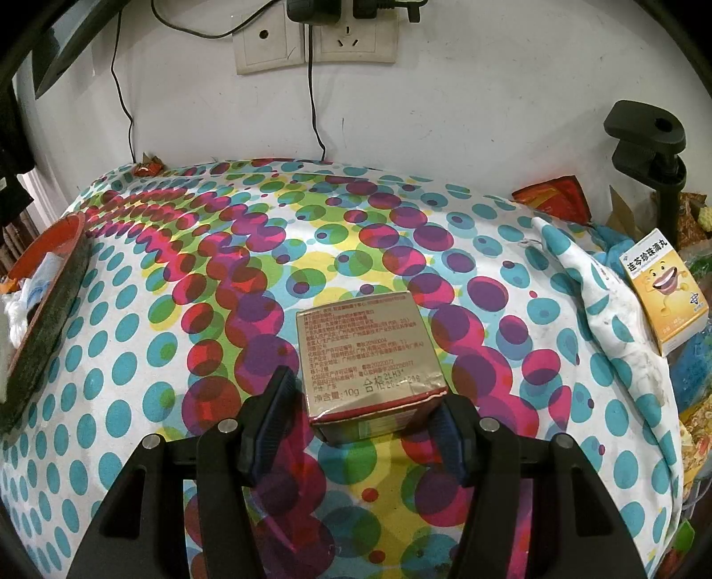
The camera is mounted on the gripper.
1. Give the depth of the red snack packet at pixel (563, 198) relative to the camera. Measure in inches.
It's 7.6 inches away.
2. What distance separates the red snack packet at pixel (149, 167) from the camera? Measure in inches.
The depth is 12.0 inches.
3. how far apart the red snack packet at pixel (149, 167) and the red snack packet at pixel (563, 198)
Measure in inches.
roughly 21.7 inches
